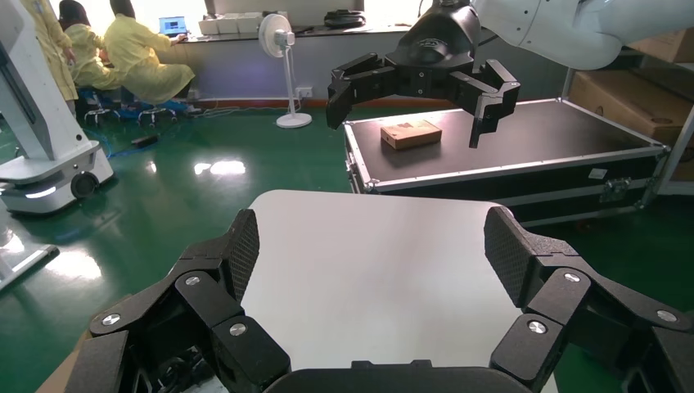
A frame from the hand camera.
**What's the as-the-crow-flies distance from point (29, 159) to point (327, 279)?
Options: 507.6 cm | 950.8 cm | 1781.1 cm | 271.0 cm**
271.0 cm

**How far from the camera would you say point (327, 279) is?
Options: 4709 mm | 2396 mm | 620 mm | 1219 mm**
620 mm

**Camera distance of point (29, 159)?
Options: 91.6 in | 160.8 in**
91.6 in

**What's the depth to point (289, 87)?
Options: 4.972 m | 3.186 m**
3.186 m

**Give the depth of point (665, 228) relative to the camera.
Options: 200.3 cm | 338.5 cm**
200.3 cm

